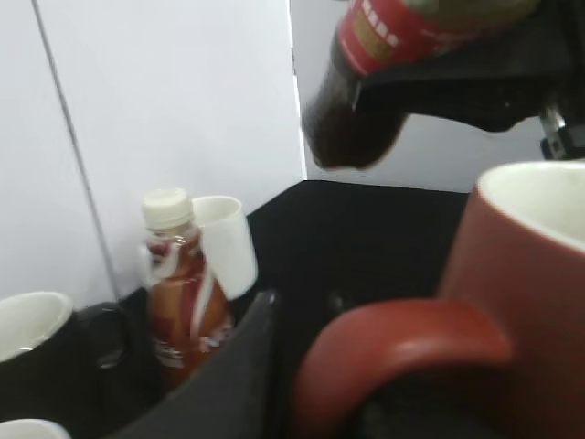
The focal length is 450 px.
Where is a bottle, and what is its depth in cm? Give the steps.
Pixel: (192, 322)
Edges: (150, 292), (216, 280)
Size in the image = √((216 - 150)² + (292 - 280)²) = 67 px
Actual size ≈ 4.5 cm
Depth = focal length · actual size / size in the image = 450 · 4.5 / 67 = 30.2 cm
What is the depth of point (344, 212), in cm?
63.4
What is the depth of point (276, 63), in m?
0.712
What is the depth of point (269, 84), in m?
0.698
